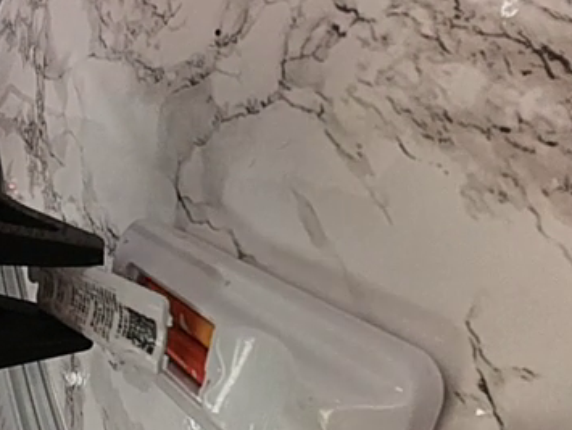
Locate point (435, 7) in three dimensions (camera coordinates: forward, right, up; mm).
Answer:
(127, 37, 51)

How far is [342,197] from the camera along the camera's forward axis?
14.3 centimetres

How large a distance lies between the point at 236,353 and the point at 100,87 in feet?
0.626

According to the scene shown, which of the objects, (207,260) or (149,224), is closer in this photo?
(207,260)

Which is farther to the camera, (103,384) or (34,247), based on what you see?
(103,384)

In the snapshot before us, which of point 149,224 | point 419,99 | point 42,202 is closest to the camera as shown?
point 419,99

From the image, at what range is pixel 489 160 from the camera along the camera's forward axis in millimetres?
113

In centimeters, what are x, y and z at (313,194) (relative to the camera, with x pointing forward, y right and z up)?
(15.1, 0.7, 0.6)

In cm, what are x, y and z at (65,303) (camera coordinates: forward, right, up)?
(16.0, -6.8, -2.7)

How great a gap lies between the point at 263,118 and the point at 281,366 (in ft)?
0.262

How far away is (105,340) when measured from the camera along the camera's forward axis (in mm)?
153

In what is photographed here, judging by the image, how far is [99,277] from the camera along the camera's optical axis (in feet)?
0.499

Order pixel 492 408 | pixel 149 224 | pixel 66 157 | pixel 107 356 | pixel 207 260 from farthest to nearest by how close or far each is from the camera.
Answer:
pixel 66 157 > pixel 107 356 > pixel 149 224 > pixel 207 260 > pixel 492 408

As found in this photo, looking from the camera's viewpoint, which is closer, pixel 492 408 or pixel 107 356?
pixel 492 408

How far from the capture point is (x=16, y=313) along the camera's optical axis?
16.2 centimetres

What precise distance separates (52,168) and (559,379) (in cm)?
29.9

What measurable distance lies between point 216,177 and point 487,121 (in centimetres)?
9.7

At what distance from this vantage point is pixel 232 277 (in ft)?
0.478

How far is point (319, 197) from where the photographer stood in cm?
14.9

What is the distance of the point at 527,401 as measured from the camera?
99 millimetres

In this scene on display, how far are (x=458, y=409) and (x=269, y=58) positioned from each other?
118mm

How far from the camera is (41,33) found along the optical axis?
0.389 m

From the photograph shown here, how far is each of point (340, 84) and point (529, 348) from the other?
0.277 feet
